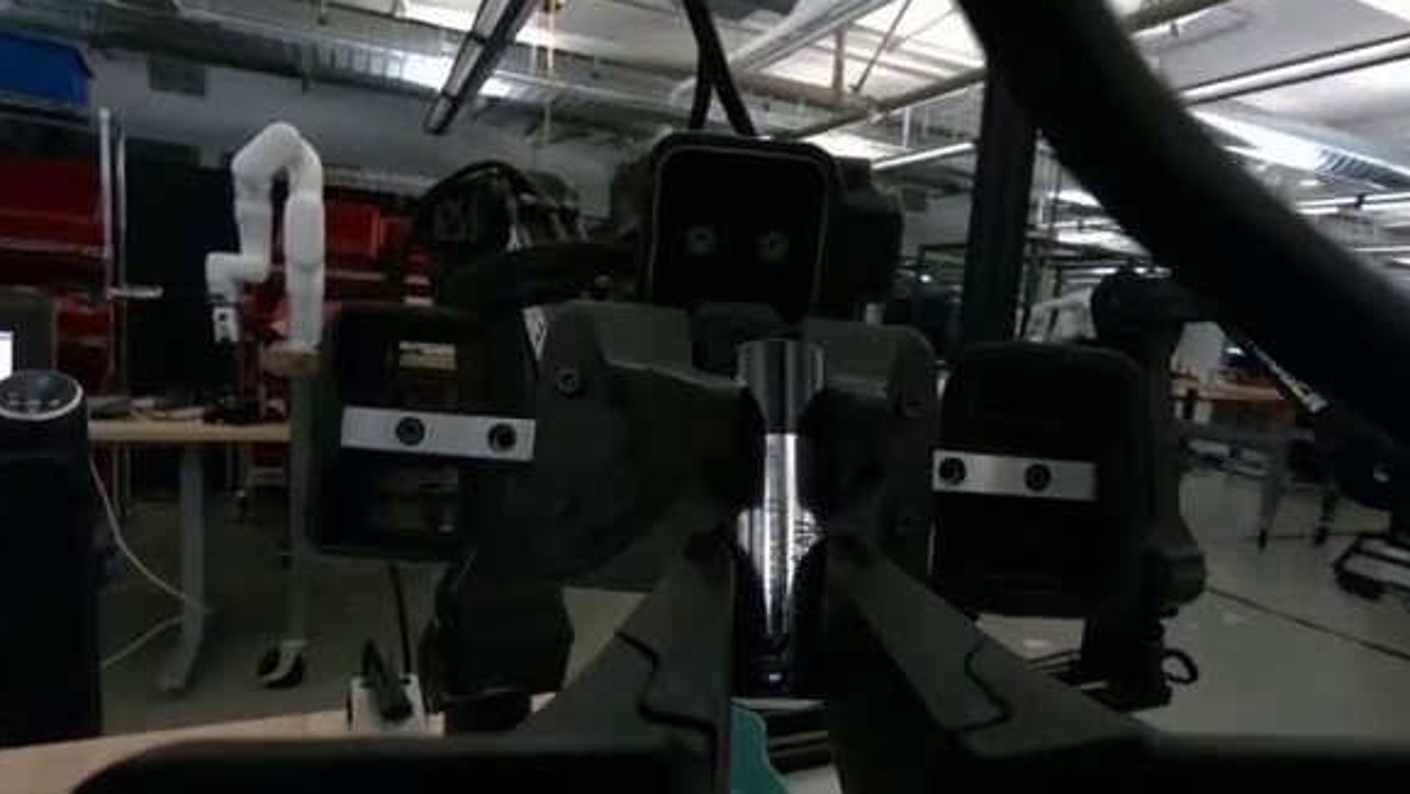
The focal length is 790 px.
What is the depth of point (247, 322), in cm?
231.7
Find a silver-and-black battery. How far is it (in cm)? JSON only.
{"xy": [780, 371], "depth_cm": 10.7}
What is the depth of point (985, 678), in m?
0.066
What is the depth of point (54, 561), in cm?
124.7
